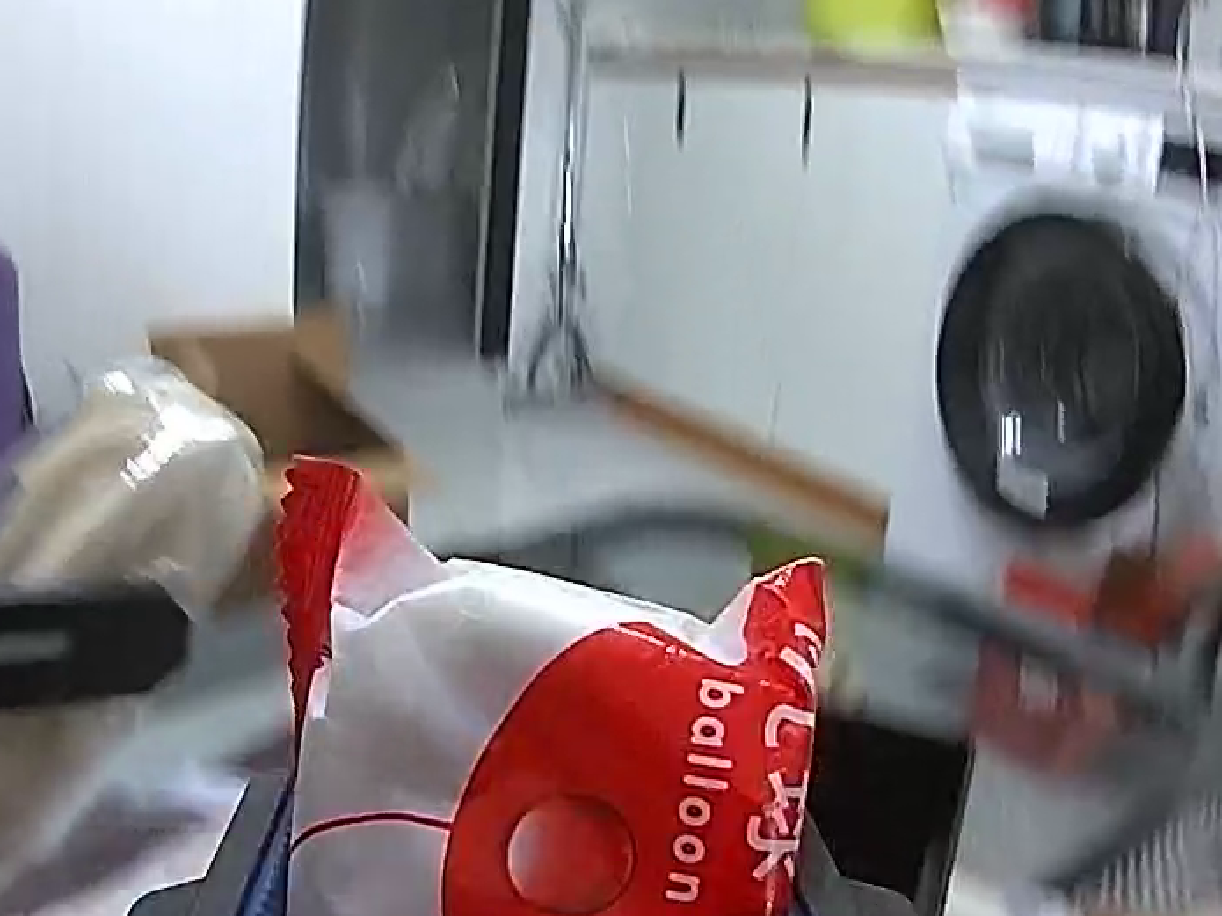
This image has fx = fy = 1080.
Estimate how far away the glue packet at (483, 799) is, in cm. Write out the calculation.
Real size ~ 4.7 cm
Endpoints: (297, 761), (794, 864)
Size in pixels = sqrt((794 - 297)**2 + (864 - 761)**2) = 508 px
Distance from the camera = focal length * real size / size in pixels = 1080 * 4.7 / 508 = 10.0 cm
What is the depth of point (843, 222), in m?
1.77
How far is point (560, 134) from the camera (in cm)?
235.5
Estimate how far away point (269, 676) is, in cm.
52.0
